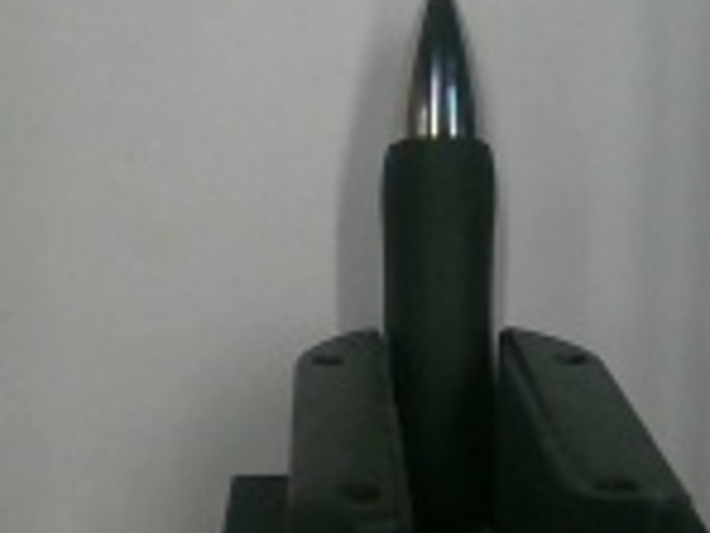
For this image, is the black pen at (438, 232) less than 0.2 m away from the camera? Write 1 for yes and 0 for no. 1
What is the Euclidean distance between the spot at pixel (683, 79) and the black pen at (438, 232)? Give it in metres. 0.047 m
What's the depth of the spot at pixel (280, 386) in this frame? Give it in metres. 0.113 m
